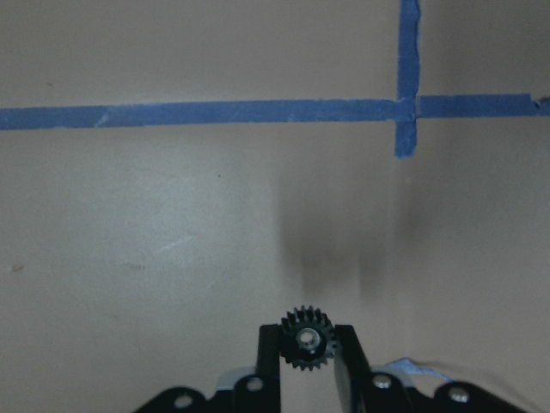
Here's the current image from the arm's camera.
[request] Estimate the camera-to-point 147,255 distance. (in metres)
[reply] 0.195
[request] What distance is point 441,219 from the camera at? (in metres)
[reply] 0.188
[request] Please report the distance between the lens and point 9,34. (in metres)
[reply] 0.180
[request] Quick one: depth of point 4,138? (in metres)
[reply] 0.188
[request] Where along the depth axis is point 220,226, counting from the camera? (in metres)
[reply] 0.191
